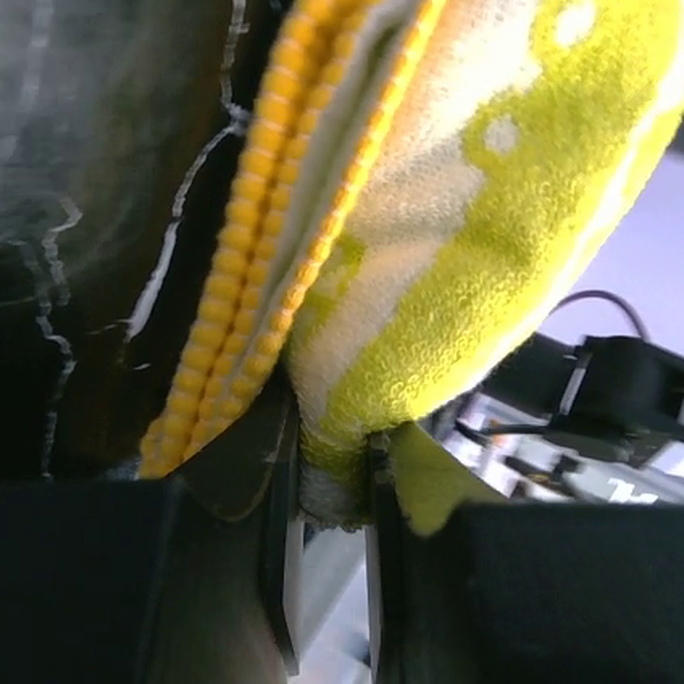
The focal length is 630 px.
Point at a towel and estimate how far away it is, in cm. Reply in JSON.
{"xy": [508, 71], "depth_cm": 10.1}
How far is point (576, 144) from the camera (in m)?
0.102
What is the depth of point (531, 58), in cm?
10.1
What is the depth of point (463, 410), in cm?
48.1
